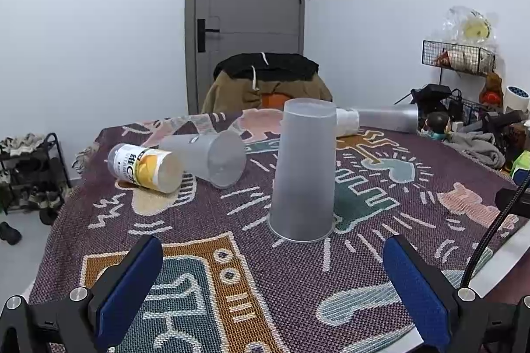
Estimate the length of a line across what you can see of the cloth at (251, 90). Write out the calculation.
True size ≈ 56.5 cm
Edges: (208, 92), (327, 88)
Size in pixels = √((327 − 208)² + (92 − 88)²) = 119 px
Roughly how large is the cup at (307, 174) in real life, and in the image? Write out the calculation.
True size ≈ 15.9 cm
Edges: (298, 241), (317, 100)
Size in pixels = √((317 − 298)² + (241 − 100)²) = 142 px
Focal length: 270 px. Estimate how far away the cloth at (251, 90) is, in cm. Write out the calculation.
Depth = focal length × true size / size in pixels = 270 × 56.5 / 119 = 128.2 cm
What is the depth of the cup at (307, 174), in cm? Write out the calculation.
Depth = focal length × true size / size in pixels = 270 × 15.9 / 142 = 30.2 cm
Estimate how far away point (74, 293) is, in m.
0.061
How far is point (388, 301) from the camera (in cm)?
21.2
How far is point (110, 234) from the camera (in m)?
0.288
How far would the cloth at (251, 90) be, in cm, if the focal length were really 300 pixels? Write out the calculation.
Depth = focal length × true size / size in pixels = 300 × 56.5 / 119 = 142.4 cm
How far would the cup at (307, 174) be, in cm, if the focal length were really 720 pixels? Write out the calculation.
Depth = focal length × true size / size in pixels = 720 × 15.9 / 142 = 80.6 cm
